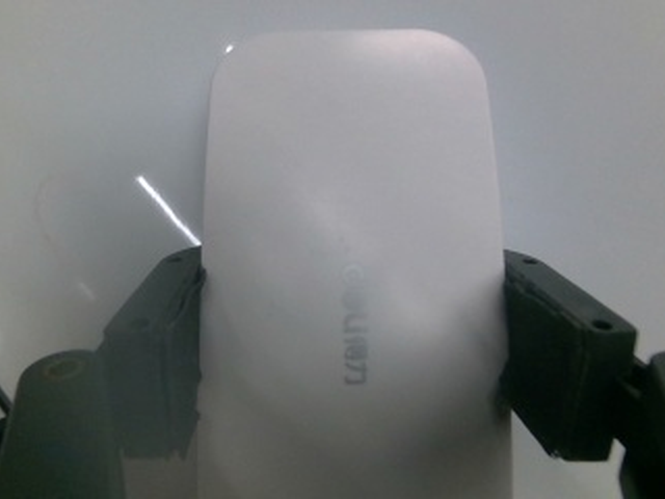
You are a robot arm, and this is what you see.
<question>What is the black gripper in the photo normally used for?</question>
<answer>It is normally used for grasping and holding objects.</answer>
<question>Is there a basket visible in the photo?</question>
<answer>No, there is no basket visible in the photo.</answer>
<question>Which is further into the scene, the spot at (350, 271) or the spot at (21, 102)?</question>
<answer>spot at (21, 102)</answer>
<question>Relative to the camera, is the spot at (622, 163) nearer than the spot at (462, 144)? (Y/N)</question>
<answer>N</answer>
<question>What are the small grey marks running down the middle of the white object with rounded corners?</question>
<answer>They are printed characters.</answer>
